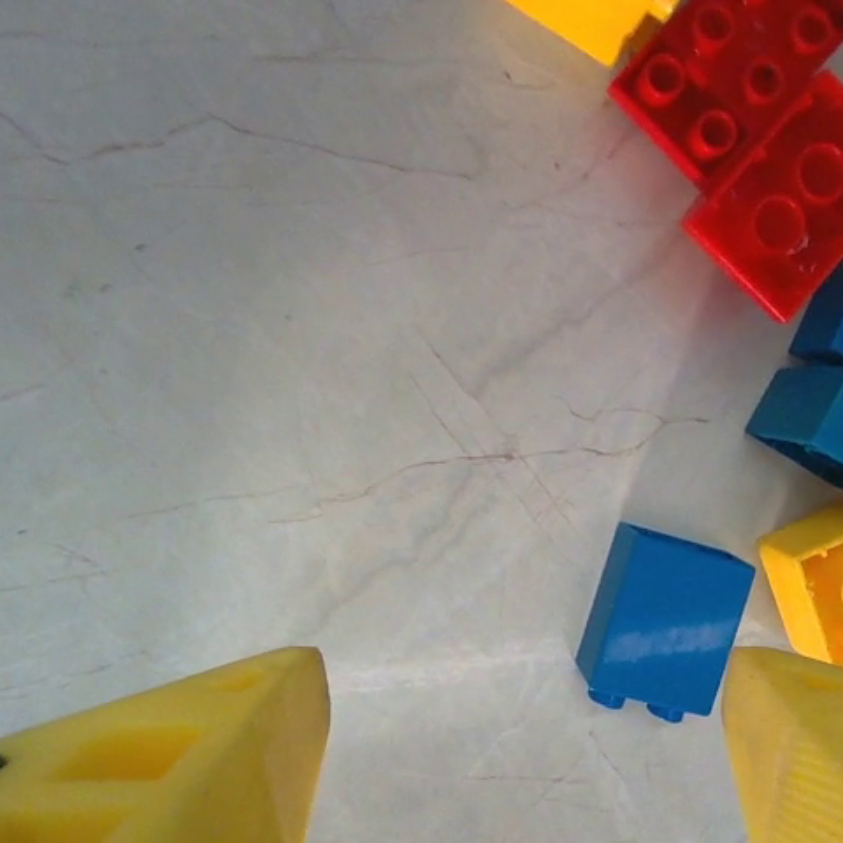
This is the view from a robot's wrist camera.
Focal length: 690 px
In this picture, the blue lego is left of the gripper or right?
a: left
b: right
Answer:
b
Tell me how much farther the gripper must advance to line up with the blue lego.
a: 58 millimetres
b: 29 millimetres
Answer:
a
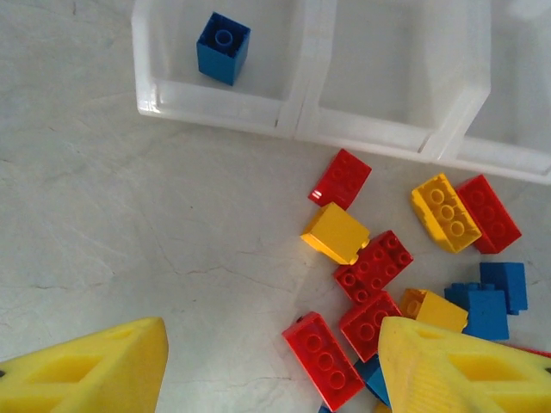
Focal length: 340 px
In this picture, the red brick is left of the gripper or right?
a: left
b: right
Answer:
b
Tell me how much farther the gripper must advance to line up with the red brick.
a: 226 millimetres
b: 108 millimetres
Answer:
b
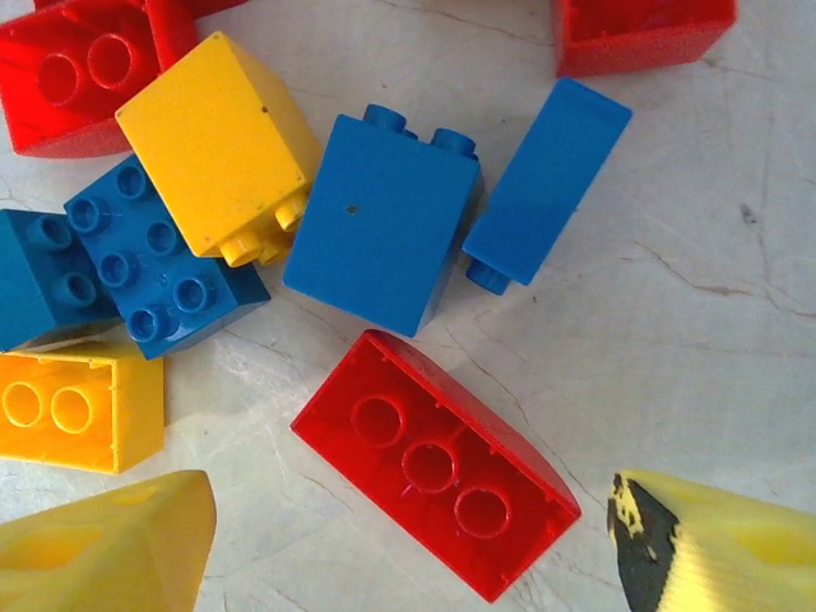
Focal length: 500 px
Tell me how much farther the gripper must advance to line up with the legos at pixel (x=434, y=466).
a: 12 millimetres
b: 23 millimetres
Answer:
b
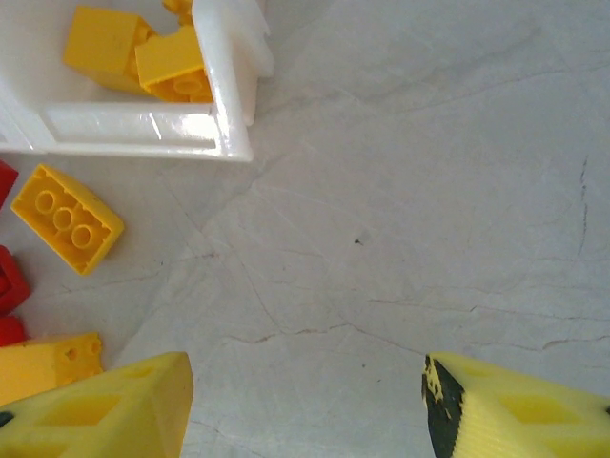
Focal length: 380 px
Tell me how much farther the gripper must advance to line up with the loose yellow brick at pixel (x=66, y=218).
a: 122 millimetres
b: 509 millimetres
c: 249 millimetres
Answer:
a
